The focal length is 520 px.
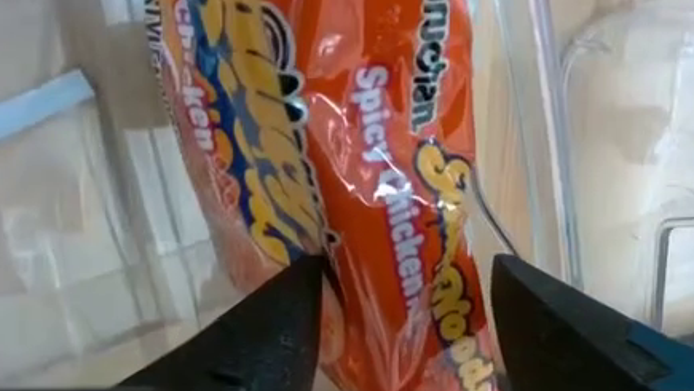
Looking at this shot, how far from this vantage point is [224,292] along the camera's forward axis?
7.98 inches

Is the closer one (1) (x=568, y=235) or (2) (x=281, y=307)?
(2) (x=281, y=307)

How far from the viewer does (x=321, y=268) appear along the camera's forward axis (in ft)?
0.33

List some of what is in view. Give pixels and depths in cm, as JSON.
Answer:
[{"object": "red-orange packet", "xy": [390, 198], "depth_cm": 8.6}]

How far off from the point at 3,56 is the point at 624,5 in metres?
0.21

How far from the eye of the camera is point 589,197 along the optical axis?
0.711 ft

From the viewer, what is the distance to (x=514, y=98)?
19.6 cm

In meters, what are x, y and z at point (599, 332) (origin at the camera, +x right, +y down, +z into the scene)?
(0.034, 0.019, 0.069)

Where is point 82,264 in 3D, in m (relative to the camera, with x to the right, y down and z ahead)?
(-0.095, 0.025, 0.189)

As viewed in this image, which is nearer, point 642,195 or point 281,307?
point 281,307

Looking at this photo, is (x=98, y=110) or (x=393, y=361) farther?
(x=98, y=110)

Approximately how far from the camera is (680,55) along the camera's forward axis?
0.655ft

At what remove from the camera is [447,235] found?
0.299 ft

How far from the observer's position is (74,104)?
169 mm

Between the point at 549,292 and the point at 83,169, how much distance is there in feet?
0.51

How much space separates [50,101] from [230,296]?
0.301 feet

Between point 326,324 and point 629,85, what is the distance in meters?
0.17

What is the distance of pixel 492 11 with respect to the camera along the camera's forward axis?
0.18 meters
